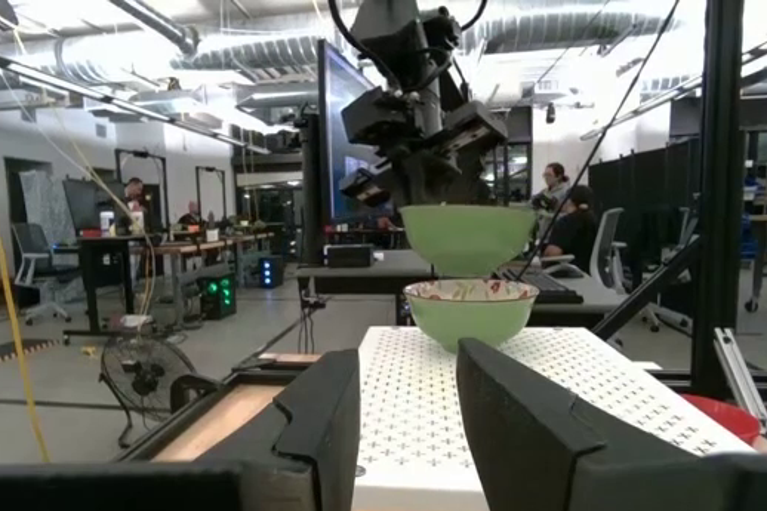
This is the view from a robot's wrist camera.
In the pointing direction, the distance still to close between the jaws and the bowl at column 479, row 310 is 25.6 centimetres.
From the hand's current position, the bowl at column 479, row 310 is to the right.
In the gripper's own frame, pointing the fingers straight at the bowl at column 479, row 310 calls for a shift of 8.5 centimetres right and 10.5 centimetres down.
